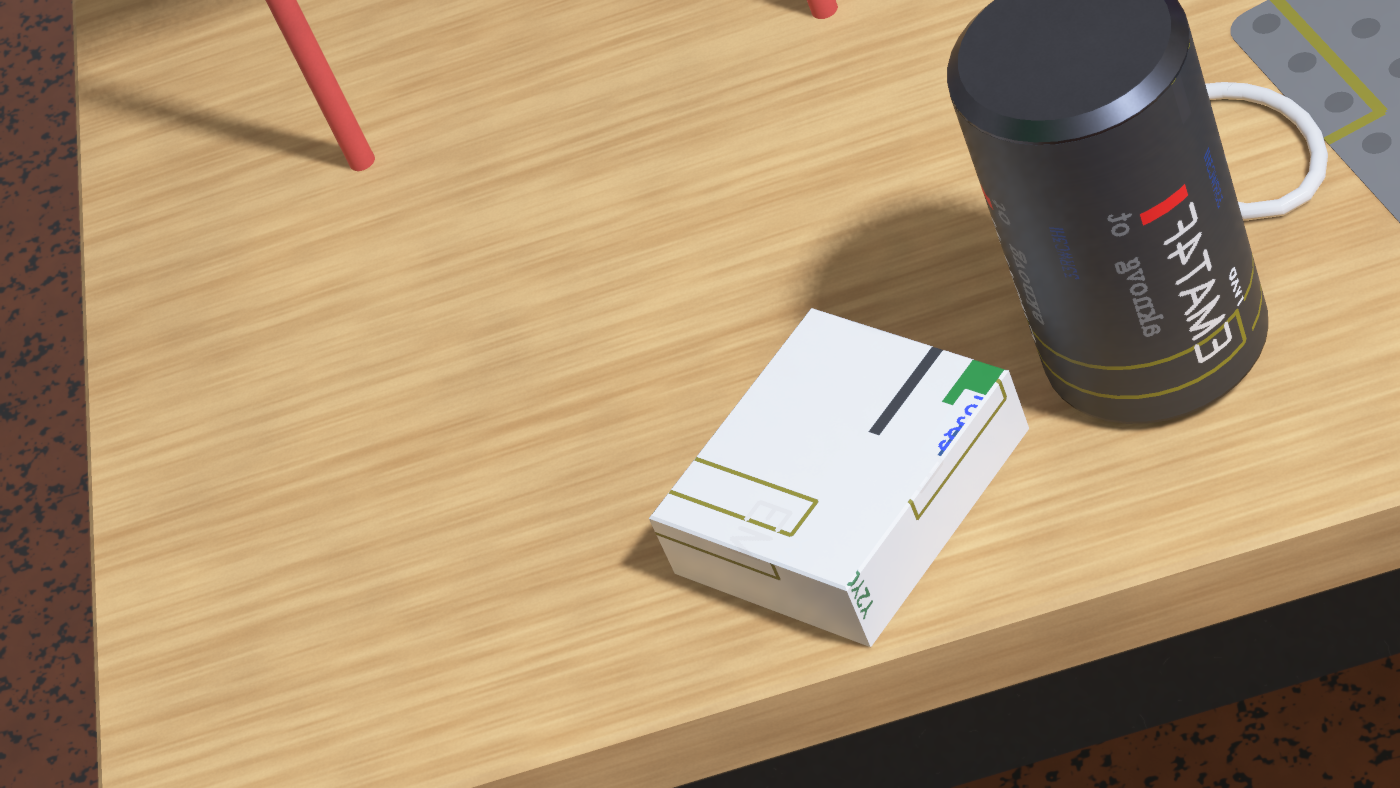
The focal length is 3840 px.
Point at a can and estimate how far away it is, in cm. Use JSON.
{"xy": [1111, 201], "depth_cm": 101.8}
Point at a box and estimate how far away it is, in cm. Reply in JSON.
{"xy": [840, 475], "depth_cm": 107.1}
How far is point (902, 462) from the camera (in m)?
1.07
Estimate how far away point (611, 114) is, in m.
1.24
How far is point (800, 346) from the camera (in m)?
1.11
